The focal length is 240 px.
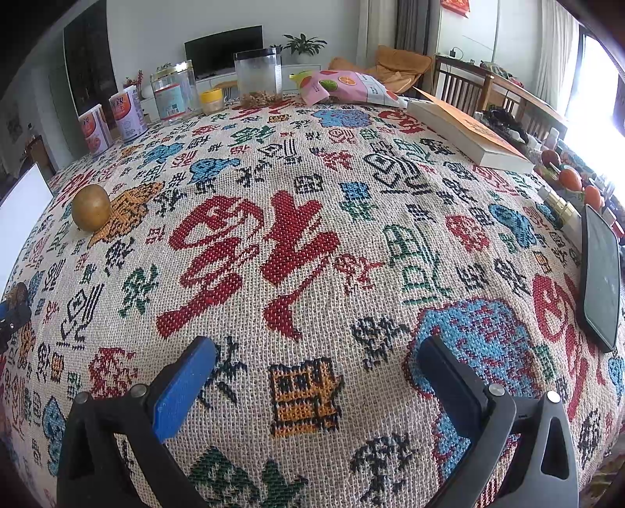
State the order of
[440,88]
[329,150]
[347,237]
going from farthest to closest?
[440,88], [329,150], [347,237]

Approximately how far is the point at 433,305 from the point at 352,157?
0.147m

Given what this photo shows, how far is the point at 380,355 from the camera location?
0.108 metres

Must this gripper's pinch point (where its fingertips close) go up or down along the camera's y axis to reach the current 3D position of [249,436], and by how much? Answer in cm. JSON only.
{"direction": "down", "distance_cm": 3.7}

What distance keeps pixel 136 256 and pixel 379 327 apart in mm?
178

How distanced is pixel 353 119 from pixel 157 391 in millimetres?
370

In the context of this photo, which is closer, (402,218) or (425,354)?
(425,354)

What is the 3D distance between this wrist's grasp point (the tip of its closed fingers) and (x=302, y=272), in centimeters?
3.7

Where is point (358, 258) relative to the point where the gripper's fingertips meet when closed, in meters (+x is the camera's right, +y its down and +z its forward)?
(0.025, -0.043, 0.016)

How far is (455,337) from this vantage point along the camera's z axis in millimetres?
111

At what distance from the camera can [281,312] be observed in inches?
4.87

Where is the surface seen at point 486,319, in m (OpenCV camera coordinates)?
(0.102, 0.030, 0.116)

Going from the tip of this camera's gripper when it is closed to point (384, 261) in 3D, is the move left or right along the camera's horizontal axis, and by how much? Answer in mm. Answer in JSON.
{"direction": "right", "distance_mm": 42}

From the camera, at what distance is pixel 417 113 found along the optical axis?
0.322m

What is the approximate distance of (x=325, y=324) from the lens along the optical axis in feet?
0.391

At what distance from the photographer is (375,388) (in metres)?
0.098

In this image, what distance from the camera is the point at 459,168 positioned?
0.225 meters

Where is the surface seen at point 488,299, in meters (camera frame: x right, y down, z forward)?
(0.109, 0.019, 0.123)

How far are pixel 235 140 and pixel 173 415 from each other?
0.970 feet

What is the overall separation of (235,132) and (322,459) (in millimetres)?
355

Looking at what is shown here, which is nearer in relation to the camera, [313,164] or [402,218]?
[402,218]

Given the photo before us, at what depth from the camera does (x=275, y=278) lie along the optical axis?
0.137 metres

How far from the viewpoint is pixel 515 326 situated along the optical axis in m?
0.110

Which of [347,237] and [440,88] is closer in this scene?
[347,237]

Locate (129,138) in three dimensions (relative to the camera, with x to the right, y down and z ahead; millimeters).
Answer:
(-389, -274, 332)

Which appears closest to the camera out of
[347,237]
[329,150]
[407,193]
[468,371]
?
[468,371]

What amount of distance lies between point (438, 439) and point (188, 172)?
11.79 inches
